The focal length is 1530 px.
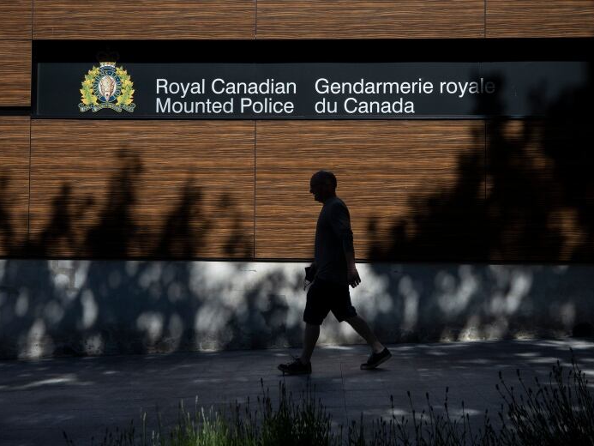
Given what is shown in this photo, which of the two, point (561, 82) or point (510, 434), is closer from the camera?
point (510, 434)

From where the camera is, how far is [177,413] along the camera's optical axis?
479 inches

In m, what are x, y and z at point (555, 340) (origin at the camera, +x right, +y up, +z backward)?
(3.10, -1.41, -18.34)

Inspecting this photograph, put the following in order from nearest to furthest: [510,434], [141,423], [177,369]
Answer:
[510,434] < [141,423] < [177,369]

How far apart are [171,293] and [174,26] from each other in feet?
11.2

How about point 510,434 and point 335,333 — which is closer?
point 510,434

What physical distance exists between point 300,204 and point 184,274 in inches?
66.0

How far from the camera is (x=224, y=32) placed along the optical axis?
19.3 metres

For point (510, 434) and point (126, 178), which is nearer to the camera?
point (510, 434)

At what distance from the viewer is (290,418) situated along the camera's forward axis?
8.17 m

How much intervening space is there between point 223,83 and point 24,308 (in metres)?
3.79

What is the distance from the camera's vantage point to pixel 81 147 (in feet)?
63.2

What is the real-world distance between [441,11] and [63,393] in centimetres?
748

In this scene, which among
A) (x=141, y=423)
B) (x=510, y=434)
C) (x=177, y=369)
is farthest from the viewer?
(x=177, y=369)

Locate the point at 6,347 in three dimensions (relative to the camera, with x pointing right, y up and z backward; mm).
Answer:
(-3591, -1541, -18858)

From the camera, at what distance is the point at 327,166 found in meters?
19.1

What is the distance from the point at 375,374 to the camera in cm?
1497

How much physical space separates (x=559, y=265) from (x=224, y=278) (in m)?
4.13

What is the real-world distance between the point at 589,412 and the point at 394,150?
11.7 m

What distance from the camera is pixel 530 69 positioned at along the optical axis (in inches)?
759

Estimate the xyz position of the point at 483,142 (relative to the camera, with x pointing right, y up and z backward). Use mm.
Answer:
(2314, 997, -19011)

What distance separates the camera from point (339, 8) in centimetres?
1927

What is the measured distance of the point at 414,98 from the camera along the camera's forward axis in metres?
19.3
